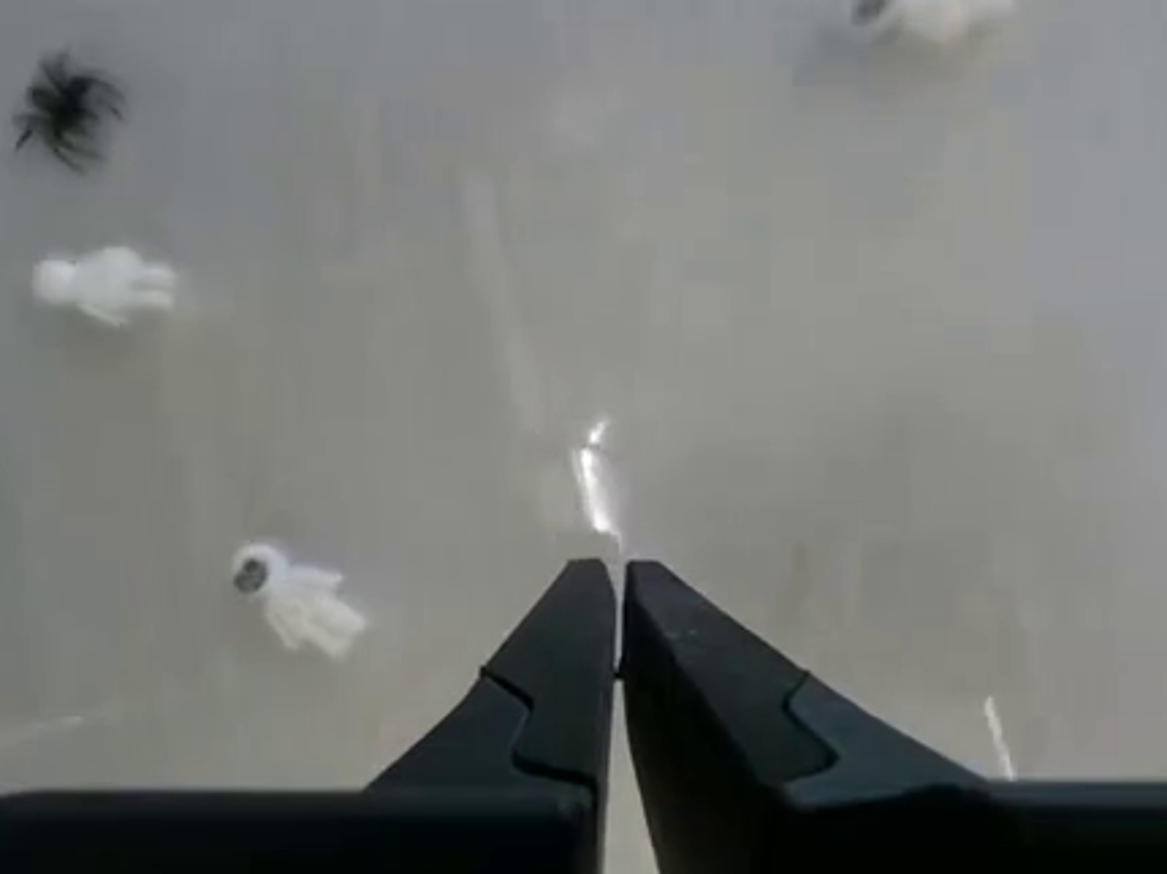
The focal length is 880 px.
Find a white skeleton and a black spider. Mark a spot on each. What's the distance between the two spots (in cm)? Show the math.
White skeleton: pixel (104, 280), depth ~ 21.9 cm
Black spider: pixel (74, 96), depth ~ 23.0 cm
Offset in the image plane ~ 5.3 cm
Depth offset = 23.0 - 21.9 = 1.1 cm
Distance = sqrt(offset in the image plane**2 + depth offset**2) = sqrt(5.3**2 + 1.1**2) = 5.4 cm
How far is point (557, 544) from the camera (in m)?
0.199
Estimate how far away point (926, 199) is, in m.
0.185
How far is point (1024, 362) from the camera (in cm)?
18.0
